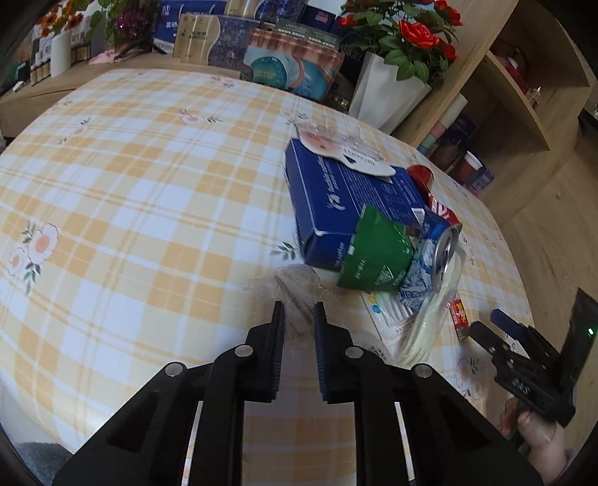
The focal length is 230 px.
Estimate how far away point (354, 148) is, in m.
0.236
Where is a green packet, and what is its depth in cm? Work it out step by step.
Location: (378, 257)
Edges: (367, 290), (391, 220)
Size in the image = sqrt((391 - 367)^2 + (290 - 220)^2) = 74 px
Physical size: about 5.0 cm
Distance = focal length * physical size / size in the image = 230 * 5.0 / 74 = 15.5 cm
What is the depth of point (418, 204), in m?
0.222
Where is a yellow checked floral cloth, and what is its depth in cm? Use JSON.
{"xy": [146, 201], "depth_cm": 15.6}
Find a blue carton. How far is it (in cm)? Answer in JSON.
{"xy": [329, 194], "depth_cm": 16.9}
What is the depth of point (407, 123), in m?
0.479
